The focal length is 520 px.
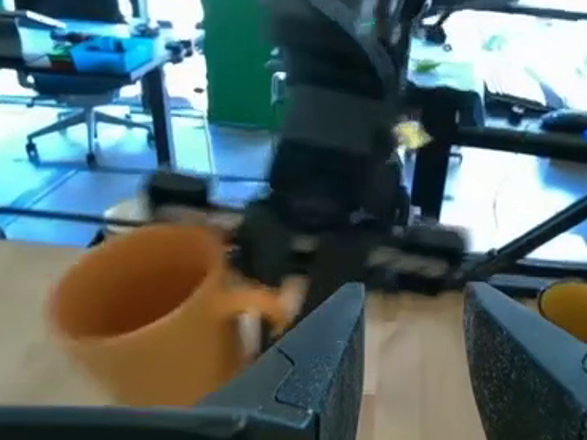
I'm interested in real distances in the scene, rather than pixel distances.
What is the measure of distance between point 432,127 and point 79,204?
6.615 ft

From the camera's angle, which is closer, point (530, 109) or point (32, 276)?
point (32, 276)

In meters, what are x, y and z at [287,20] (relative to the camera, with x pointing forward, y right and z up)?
(0.268, -0.003, 0.103)

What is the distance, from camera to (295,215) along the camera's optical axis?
281 millimetres

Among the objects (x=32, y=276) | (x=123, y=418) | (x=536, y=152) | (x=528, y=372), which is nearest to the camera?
(x=123, y=418)

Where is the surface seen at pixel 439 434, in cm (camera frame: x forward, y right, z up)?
(49.4, 14.3, -21.0)

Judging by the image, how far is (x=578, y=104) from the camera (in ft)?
3.676

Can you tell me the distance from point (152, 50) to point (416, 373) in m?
1.912

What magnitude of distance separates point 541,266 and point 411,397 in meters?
0.310

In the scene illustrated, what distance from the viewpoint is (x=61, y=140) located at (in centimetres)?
326.3

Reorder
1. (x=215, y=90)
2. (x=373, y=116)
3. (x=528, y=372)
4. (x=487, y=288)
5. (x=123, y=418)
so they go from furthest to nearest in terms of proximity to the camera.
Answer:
1. (x=215, y=90)
2. (x=373, y=116)
3. (x=487, y=288)
4. (x=528, y=372)
5. (x=123, y=418)

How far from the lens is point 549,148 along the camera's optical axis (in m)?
1.043

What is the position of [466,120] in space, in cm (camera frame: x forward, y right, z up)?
(107.2, 37.1, 21.3)

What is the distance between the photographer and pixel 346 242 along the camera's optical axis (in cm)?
28.1

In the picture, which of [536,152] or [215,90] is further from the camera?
[215,90]

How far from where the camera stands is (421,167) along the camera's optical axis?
1.109 meters

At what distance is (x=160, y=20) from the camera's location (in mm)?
3443

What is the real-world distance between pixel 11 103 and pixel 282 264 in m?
3.941

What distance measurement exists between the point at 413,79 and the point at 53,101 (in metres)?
3.056

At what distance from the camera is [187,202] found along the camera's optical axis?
0.957ft

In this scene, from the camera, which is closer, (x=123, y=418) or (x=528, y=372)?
(x=123, y=418)

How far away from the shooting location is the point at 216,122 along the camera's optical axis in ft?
10.911

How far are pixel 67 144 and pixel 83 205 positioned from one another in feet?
2.646
